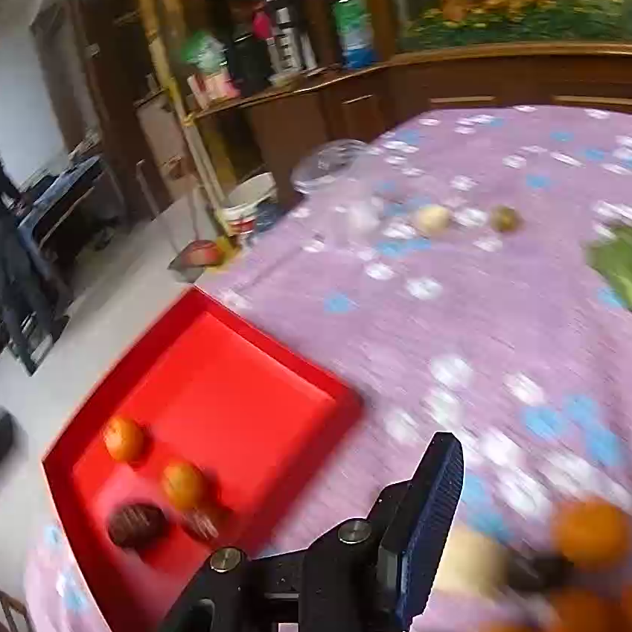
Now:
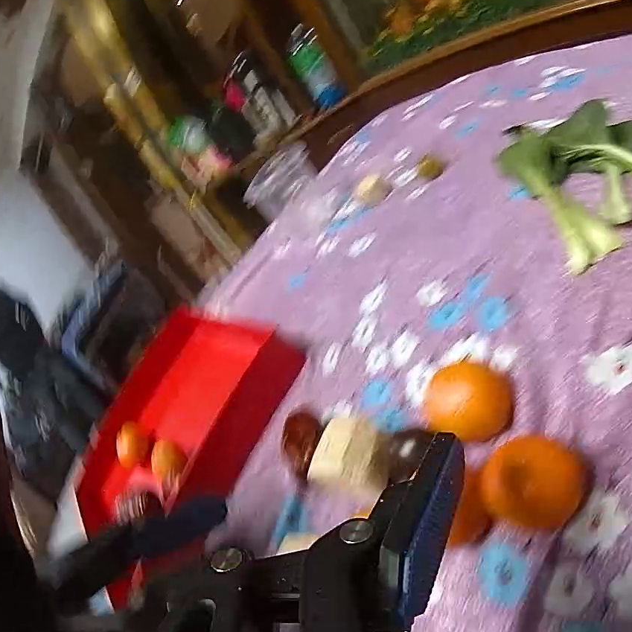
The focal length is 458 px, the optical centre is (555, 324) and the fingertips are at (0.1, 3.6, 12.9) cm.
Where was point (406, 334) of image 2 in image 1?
[499, 430]
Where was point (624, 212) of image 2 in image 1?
out of view
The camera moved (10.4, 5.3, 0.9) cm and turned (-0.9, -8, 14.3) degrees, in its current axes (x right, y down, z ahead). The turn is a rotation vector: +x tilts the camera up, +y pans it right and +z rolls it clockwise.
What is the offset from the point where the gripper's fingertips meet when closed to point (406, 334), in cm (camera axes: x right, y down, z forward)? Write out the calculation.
Match in image 1: (499, 430)
Lens distortion: small
With the camera's turn undone = (499, 430) rotated by (0.9, 8, -14.3) degrees = (589, 425)
Disparity in x = 589 − 406 = 183 px
Pixels from centre = 589 − 555 = 34 px
Depth = (focal length × move right − pixels from centre × move ahead) ÷ disparity = (458 × 10.4 − 34 × 0.9) ÷ 183 = (4763.2 − 30.6) ÷ 183 = 4732.6 ÷ 183 = 25.9 cm
Right of the camera ≈ -8.7 cm
Down from the camera ≈ 0.6 cm
Offset = (right, down, depth) − fingertips = (-8.7, 0.6, 25.9) − (0.1, 3.6, 12.9) = (-8.8, -3.0, 13.0) cm
Would closing now pinch that exact spot? no
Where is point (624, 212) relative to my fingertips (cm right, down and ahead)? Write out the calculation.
Match in image 1: out of view, so can't triangulate
Estimated depth ≈ 24.1 cm
Right of the camera ≈ 3.8 cm
Down from the camera ≈ -6.1 cm
Offset = (right, down, depth) − fingertips = (3.8, -6.1, 24.1) − (0.1, 3.6, 12.9) = (3.7, -9.7, 11.2) cm
Would closing now pinch that exact spot? no
